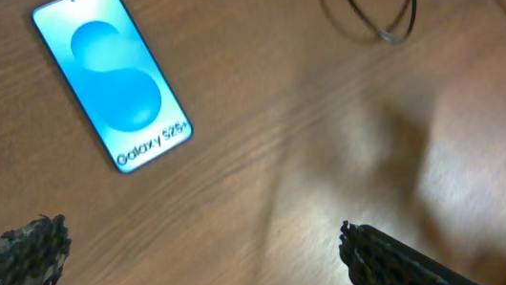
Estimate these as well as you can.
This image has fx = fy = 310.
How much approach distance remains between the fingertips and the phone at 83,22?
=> About 20.9 cm along the axis.
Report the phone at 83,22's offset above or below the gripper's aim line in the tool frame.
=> You'd move 3.8 cm up.
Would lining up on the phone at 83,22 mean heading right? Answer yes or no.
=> No
